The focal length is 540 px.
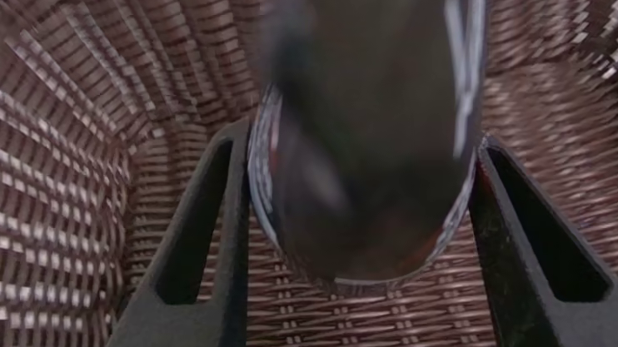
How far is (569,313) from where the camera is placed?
74mm

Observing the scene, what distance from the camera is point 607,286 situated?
7.9 centimetres

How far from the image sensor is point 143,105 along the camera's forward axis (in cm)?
25.7

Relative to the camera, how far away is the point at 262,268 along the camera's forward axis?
0.753ft

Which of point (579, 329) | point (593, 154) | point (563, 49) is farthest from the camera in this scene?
point (563, 49)

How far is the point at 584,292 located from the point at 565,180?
0.529 ft

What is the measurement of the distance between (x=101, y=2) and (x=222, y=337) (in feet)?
0.601

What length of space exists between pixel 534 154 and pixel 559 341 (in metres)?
0.181

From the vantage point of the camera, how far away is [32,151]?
0.675ft

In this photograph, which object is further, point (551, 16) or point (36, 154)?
point (551, 16)

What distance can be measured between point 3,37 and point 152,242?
0.101 meters

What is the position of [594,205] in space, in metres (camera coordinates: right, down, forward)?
(0.118, 0.013, 0.221)

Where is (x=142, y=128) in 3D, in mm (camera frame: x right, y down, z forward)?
(-82, -22, 264)

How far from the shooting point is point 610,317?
7.3 centimetres

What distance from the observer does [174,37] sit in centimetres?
23.0

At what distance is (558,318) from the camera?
2.90 inches

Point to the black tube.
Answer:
(376,64)

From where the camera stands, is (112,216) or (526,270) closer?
(526,270)
